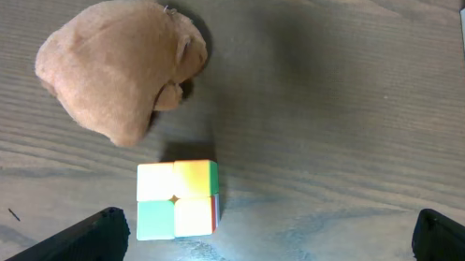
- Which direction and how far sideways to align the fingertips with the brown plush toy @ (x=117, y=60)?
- Estimate: 0.091 metres to the left.
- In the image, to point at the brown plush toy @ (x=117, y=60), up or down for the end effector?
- Nudge it up.
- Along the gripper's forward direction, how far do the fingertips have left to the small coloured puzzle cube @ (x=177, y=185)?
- That'd be 0.091 metres.
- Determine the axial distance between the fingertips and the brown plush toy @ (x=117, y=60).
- I'd say 0.112 metres.
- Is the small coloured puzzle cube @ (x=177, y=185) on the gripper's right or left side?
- Left, judging by the image.
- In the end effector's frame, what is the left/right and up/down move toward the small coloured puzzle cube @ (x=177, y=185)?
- Shift 0.059 metres to the left and 0.058 metres down.
